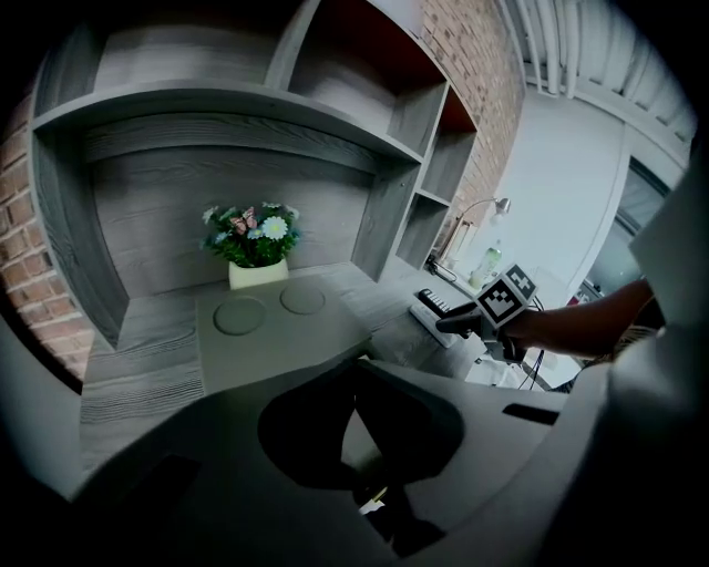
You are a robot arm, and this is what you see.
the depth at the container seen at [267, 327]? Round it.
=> 9 inches
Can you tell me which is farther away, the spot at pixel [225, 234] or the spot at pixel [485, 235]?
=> The spot at pixel [485, 235]
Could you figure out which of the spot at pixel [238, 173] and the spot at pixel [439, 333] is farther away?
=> The spot at pixel [439, 333]
